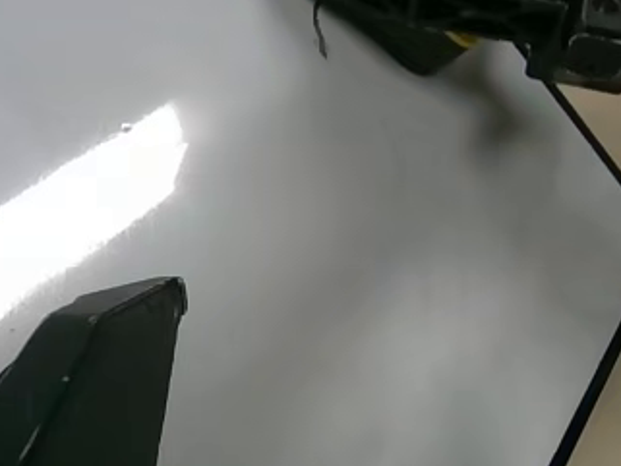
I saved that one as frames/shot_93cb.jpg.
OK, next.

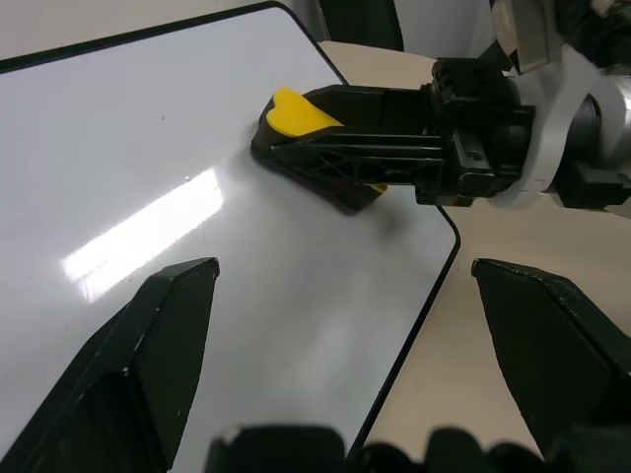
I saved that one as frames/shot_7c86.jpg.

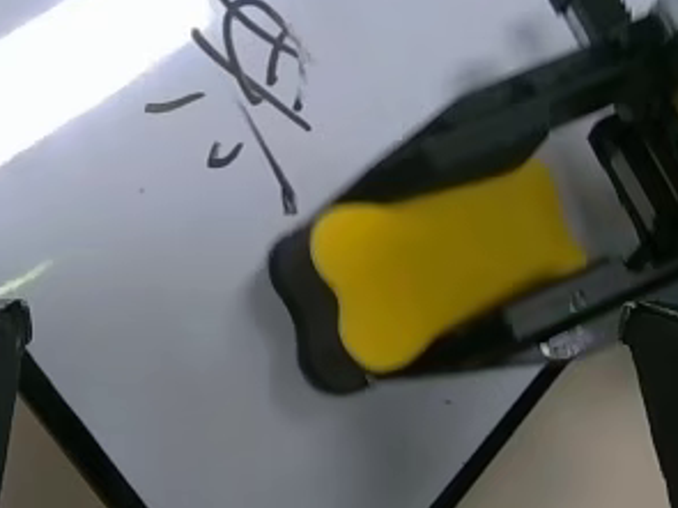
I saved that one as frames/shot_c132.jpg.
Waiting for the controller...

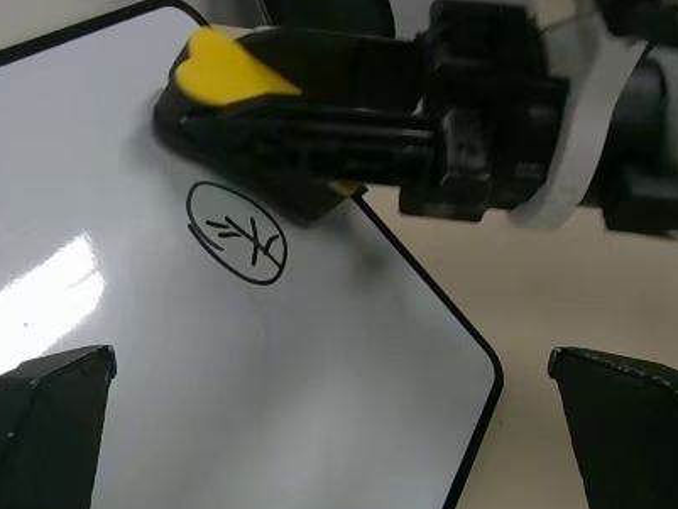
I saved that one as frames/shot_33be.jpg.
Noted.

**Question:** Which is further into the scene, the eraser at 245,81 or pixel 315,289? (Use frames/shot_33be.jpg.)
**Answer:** Pixel 315,289

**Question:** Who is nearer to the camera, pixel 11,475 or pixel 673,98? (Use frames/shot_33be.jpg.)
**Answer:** Pixel 11,475

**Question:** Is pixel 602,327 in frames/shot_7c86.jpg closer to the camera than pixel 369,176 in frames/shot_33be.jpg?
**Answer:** Yes

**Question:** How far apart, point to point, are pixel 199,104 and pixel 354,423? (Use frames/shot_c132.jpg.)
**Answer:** Around 7.1cm

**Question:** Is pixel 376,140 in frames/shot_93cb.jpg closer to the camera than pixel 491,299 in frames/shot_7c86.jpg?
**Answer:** No

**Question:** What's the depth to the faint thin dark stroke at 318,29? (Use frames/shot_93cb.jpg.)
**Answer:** Around 23.1cm

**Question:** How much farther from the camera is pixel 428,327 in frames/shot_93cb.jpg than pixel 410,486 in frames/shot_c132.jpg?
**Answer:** 4.6cm

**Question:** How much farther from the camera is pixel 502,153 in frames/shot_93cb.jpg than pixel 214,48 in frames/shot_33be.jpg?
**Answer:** 4.5cm

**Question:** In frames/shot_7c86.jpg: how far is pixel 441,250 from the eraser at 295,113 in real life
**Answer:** Around 15.1cm

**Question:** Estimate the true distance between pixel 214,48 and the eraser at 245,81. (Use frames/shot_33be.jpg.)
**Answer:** Around 1.5cm

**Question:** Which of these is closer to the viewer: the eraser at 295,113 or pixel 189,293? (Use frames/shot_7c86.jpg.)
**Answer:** Pixel 189,293

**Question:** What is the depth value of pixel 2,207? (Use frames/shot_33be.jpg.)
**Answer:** Around 20.4cm

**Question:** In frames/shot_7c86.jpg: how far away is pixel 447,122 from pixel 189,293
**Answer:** Around 13.6cm

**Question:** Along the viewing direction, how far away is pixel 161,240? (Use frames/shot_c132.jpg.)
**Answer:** Around 16.7cm

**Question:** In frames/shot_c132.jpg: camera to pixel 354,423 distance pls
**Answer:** Around 18.4cm

